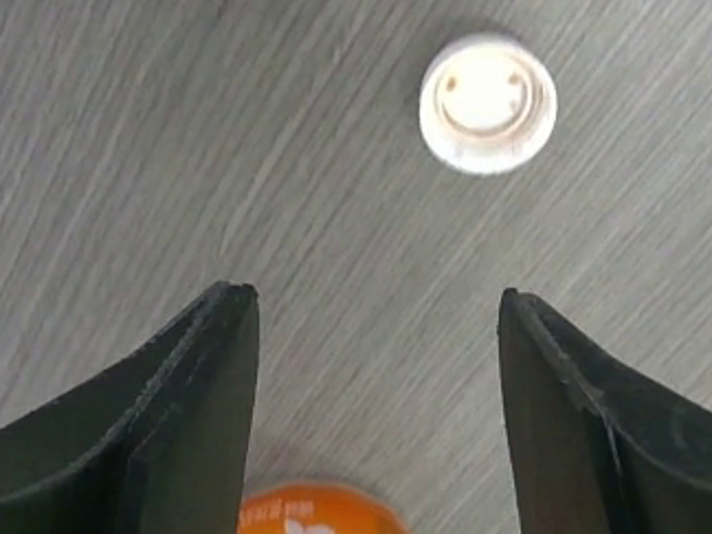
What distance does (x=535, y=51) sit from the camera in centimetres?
19.3

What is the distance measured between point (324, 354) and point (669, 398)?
0.153 m

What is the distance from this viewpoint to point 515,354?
130 mm

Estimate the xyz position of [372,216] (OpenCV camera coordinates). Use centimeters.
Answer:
(0.4, -1.3, 21.7)

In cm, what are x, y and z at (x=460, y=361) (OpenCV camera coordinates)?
(2.9, 2.6, 24.0)

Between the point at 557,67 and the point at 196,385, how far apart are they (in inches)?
5.02

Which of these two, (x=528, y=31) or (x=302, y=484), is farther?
(x=302, y=484)

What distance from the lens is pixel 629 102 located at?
0.198 meters

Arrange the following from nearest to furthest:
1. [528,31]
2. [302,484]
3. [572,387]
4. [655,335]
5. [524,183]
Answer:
[572,387] → [528,31] → [524,183] → [655,335] → [302,484]

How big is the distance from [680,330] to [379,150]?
97mm

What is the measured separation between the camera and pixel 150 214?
8.64 inches

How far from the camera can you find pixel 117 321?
0.238 metres

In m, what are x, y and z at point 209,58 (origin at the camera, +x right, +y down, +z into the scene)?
(-0.033, -0.048, 0.197)

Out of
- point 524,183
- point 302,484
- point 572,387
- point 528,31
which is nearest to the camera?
point 572,387

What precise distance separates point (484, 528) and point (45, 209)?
6.35 inches

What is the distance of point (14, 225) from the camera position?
0.731 ft

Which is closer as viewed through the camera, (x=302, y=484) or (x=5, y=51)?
(x=5, y=51)

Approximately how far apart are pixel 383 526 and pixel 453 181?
0.106 meters

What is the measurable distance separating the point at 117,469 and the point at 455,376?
0.559 ft

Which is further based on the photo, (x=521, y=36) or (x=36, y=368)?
(x=36, y=368)

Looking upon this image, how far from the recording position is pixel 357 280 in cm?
22.7

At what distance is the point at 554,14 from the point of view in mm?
188

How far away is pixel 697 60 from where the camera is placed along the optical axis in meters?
0.192
